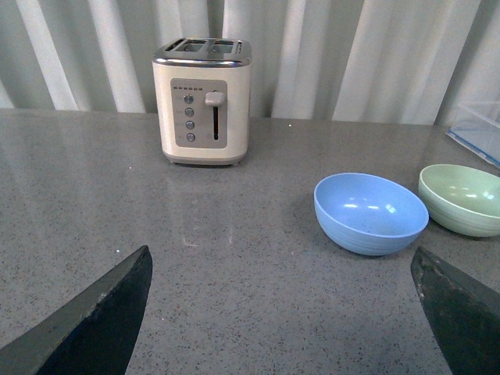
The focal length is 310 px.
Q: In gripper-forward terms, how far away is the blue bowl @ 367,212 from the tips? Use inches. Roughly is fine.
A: 11
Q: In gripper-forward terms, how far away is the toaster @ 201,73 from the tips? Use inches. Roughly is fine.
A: 15
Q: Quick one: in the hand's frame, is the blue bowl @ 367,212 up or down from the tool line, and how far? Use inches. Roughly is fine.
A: down by 7
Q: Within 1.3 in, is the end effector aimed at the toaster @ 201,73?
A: nope
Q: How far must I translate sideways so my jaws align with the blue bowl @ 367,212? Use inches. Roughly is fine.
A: right by 6
